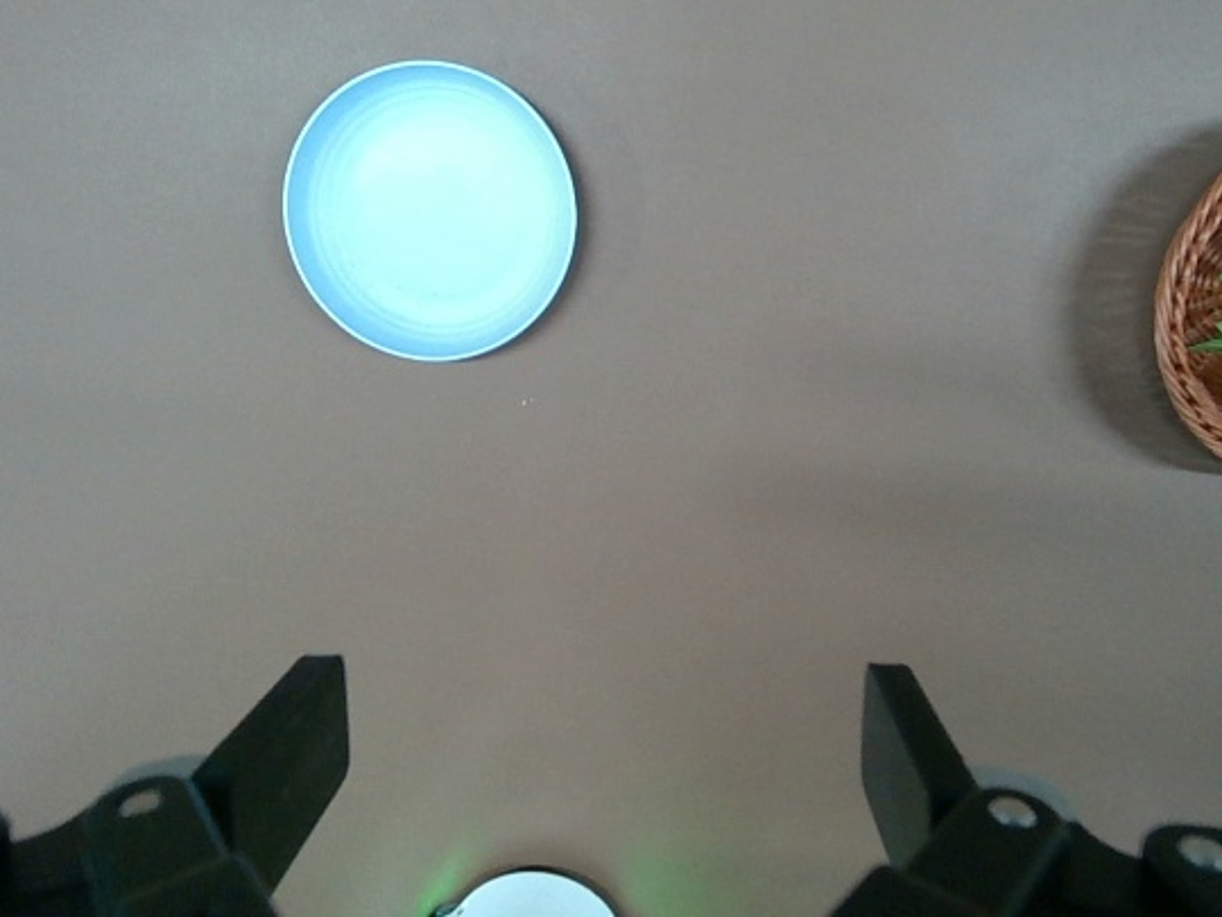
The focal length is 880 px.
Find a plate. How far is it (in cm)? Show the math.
Location: (431, 213)
Opposite edges: (429, 62), (429, 361)
Apparent size = 361 - 62 = 299 px
Actual size ≈ 20.0 cm
Distance = focal length * actual size / apparent size = 880 * 20.0 / 299 = 58.9 cm
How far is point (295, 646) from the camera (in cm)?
67.5
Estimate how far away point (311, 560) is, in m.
0.66
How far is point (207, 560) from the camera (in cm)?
66.3
